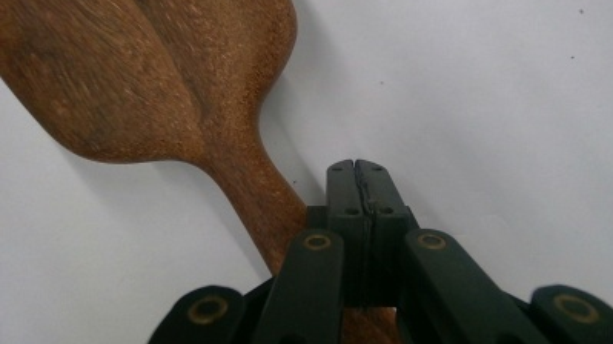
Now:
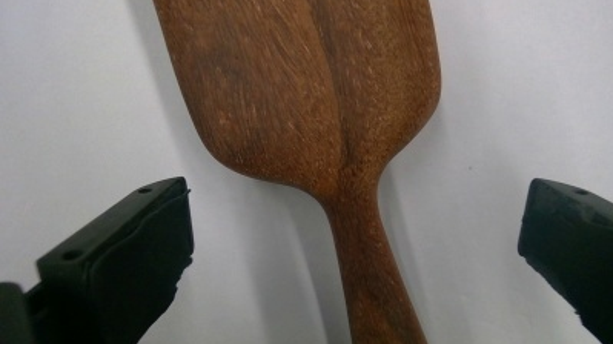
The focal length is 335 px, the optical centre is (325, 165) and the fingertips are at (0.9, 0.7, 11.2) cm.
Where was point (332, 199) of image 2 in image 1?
[206, 158]
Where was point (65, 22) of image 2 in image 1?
out of view
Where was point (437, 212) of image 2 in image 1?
[360, 143]
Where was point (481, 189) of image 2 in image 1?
[401, 102]
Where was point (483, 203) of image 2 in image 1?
[408, 116]
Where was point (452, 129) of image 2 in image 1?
[347, 50]
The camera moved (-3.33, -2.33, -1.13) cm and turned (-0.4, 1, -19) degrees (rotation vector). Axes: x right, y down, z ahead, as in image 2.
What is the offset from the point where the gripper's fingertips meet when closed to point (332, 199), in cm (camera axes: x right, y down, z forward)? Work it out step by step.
Same point in image 1: (206, 158)
Lens distortion: small
Without the rotation = (206, 158) rotated by (0.4, -1, 19) degrees = (209, 116)
Disparity in x = 209 - 332 = -123 px
Pixels from centre = 209 - 325 = -116 px
Depth = (focal length * move right - pixels from centre * move ahead) / disparity = (335 * (-3.33) - (-116) * (-1.13)) / (-123) = (-1115.55 - 131.08) / (-123) = -1246.63 / (-123) = 10.1 cm
Right of the camera = (x - centre x) * depth / focal length = (332 - 325) * 10.1 / 335 = 0.2 cm
Down from the camera = (y - centre y) * depth / focal length = (199 - 165) * 10.1 / 335 = 1.0 cm
Offset = (right, down, depth) - fingertips = (0.2, 1.0, 10.1) - (0.9, 0.7, 11.2) = (-0.7, 0.3, -1.1) cm
Between the fingers? yes
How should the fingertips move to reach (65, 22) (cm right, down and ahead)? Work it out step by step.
Same point in image 1: out of view, so can't triangulate
Estimated depth: about 13.1 cm
Right of the camera: about -10.3 cm
Down from the camera: about -5.7 cm
Offset = (right, down, depth) - fingertips = (-10.3, -5.7, 13.1) - (0.9, 0.7, 11.2) = (-11.2, -6.4, 1.9) cm
Between the fingers? no
